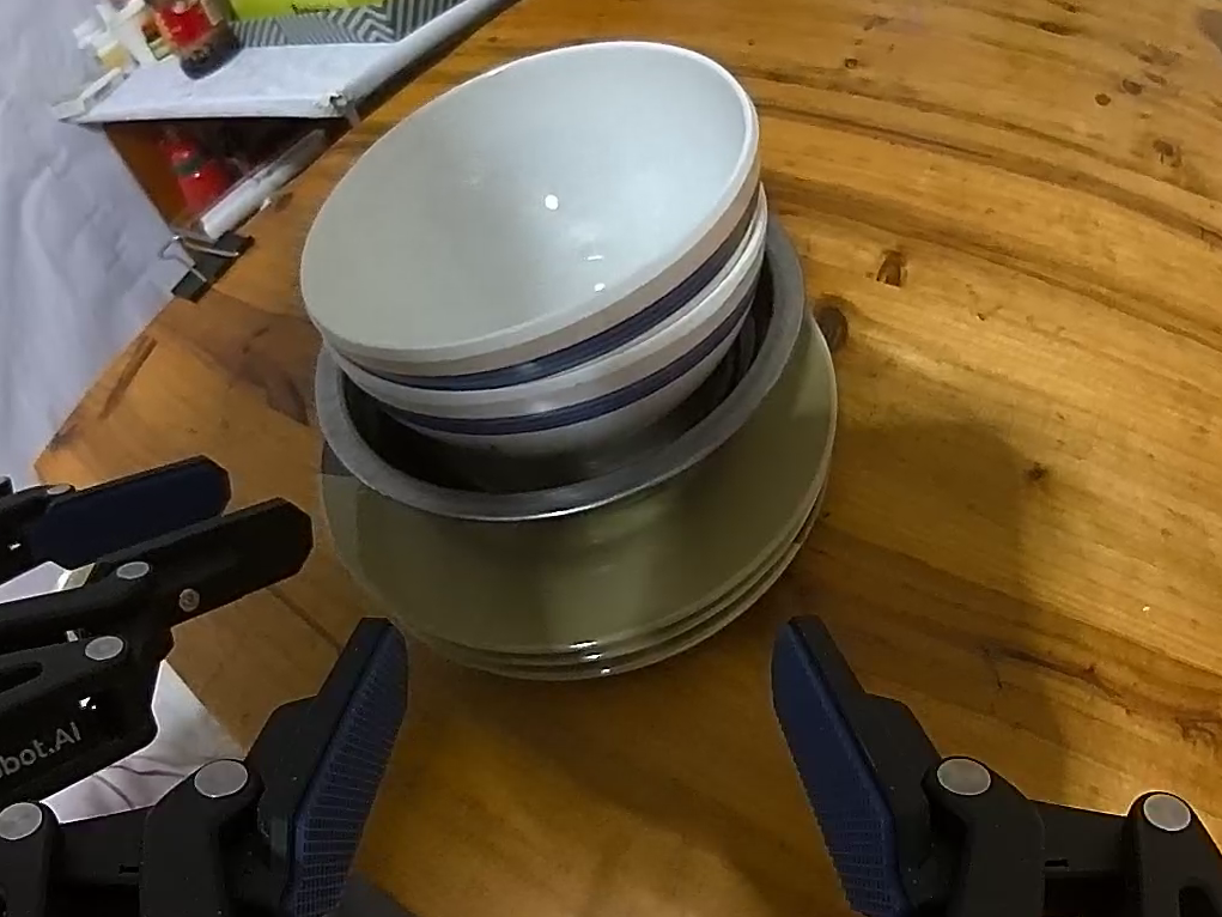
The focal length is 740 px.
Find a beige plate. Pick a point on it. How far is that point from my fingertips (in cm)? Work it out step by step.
Where the fingertips would meet: at (589, 642), depth ≈ 12.9 cm
Beige plate: at (634, 569), depth ≈ 16.8 cm
Ahead = object depth - fingertip depth = 16.8 - 12.9 = 3.9 cm
Right of the fingertips ≈ 1.1 cm
Down from the fingertips ≈ -0.7 cm
Total distance = √(ahead² + right² + down²) = √(3.9² + 1.1² + (-0.7)²) = 4.1 cm
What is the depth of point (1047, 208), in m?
0.248
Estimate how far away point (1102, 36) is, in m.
0.325
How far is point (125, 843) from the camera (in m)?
0.063
